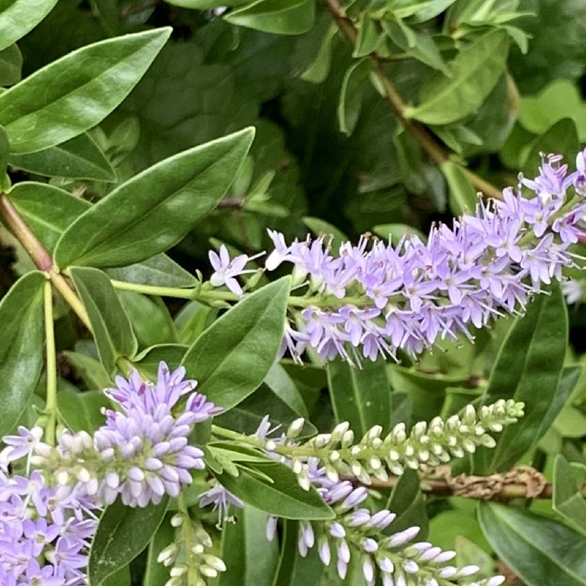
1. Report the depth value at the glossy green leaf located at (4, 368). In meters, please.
0.348 meters
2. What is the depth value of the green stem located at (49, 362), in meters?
0.335 meters
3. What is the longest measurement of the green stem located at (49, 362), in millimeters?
37 millimeters
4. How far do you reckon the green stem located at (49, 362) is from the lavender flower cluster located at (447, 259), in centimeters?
9.7 centimeters
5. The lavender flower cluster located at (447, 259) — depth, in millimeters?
350 millimeters
